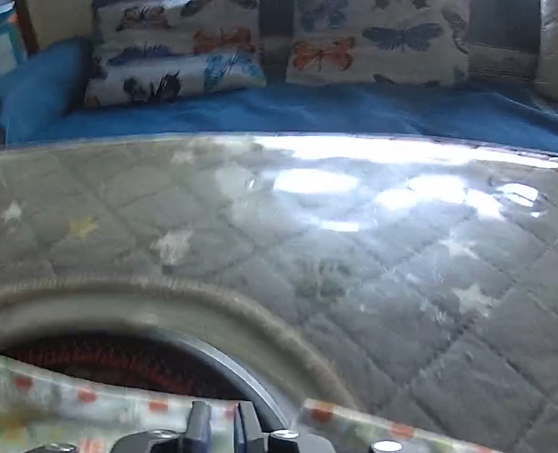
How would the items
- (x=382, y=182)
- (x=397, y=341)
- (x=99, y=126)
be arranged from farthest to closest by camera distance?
(x=99, y=126) → (x=382, y=182) → (x=397, y=341)

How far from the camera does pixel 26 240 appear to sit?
29.9 centimetres

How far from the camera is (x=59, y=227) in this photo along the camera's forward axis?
30.8 cm

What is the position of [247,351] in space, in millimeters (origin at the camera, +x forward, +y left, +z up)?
(213, 14, -59)

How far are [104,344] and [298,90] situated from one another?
4.257 ft

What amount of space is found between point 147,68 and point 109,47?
0.220 meters

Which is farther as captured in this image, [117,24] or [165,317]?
[117,24]

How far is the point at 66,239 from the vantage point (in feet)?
0.971

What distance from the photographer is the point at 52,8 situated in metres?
1.697

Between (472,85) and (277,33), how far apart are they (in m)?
0.692

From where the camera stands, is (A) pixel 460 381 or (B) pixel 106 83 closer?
(A) pixel 460 381

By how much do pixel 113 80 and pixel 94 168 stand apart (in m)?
1.213

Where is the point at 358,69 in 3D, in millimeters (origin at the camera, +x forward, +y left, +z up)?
(1452, -268, 517)

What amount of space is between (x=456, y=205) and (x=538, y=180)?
95 mm

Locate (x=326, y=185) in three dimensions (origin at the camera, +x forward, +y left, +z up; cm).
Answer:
(32.9, -3.4, 2.9)

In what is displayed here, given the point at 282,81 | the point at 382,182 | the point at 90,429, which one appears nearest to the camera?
the point at 90,429

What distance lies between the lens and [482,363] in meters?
0.199

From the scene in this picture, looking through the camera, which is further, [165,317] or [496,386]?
[165,317]

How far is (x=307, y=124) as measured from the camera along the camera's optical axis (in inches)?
46.69

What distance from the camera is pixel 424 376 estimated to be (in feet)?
0.640

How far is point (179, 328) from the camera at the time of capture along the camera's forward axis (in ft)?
0.746

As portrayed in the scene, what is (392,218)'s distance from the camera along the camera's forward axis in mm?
294

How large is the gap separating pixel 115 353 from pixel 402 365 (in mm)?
139
